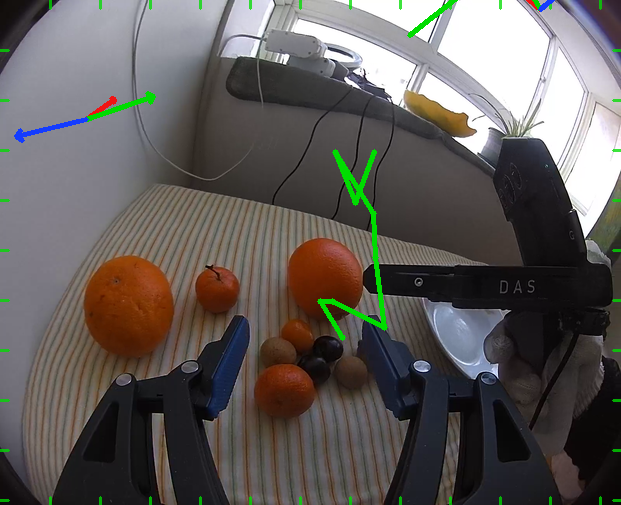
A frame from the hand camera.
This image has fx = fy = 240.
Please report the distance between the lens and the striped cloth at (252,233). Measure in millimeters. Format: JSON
{"answer_mm": 271}
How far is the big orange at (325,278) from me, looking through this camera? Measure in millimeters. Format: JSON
{"answer_mm": 194}
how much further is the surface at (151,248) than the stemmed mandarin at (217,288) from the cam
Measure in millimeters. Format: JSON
{"answer_mm": 29}
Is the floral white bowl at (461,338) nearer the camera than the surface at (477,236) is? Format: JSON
{"answer": true}
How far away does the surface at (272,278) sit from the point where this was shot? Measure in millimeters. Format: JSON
{"answer_mm": 236}
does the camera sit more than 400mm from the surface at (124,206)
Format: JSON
{"answer": false}
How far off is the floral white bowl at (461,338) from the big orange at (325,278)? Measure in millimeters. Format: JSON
{"answer_mm": 209}
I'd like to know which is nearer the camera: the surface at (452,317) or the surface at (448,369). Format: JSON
{"answer": "surface at (448,369)"}
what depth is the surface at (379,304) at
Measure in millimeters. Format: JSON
{"answer_mm": 254}
